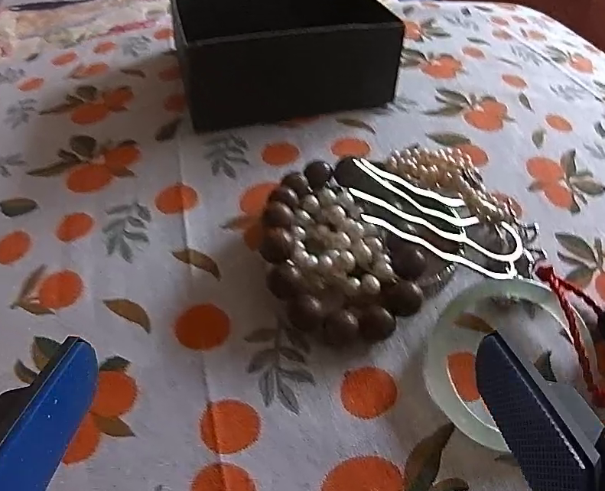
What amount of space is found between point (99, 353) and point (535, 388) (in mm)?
151

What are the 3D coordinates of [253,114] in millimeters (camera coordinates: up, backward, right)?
(74, -260, -28)

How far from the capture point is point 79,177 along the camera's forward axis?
0.234 meters

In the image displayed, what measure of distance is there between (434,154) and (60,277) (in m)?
0.191

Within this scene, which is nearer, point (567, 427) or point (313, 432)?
point (567, 427)

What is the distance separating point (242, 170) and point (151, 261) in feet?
0.233

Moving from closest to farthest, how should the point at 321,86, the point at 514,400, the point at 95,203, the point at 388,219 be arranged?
the point at 514,400 < the point at 388,219 < the point at 95,203 < the point at 321,86

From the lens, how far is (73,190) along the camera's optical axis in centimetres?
22.7

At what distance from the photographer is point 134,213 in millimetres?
218

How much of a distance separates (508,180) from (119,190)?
0.210m

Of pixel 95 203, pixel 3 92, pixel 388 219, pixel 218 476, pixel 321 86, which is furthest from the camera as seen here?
pixel 3 92

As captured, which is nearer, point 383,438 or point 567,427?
point 567,427

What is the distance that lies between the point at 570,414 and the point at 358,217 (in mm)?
134

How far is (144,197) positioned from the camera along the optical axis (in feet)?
0.739

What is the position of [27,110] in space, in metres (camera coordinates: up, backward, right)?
(0.091, -0.278, -0.192)

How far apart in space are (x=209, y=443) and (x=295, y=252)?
0.078 meters

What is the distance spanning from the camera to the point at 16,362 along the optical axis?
160mm

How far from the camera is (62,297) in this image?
183 mm

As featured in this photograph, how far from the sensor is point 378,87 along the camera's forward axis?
0.893 feet

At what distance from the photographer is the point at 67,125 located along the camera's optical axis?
0.265 meters

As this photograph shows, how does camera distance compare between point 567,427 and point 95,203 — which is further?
point 95,203

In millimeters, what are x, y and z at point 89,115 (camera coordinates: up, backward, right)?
(82, -272, -137)

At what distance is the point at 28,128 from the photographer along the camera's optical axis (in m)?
0.263
